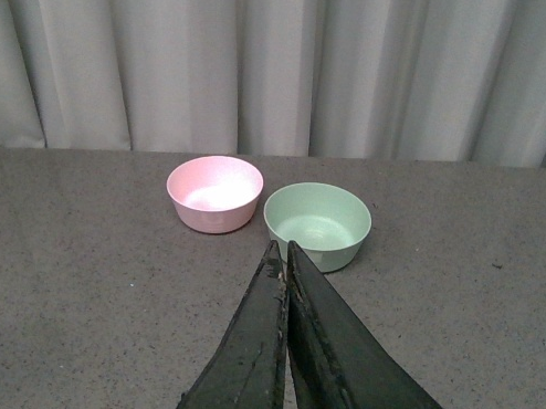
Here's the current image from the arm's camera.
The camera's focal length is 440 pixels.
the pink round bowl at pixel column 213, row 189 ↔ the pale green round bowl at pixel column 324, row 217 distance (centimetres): 15.4
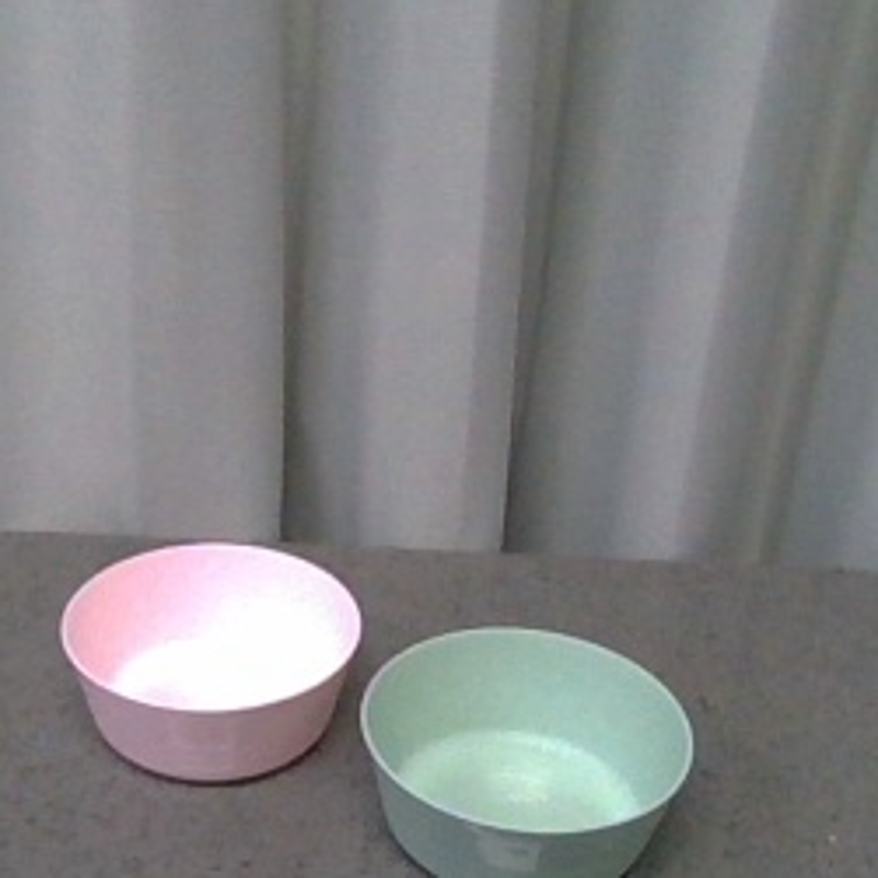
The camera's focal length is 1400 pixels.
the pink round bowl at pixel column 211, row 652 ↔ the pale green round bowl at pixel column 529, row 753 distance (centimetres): 14.7
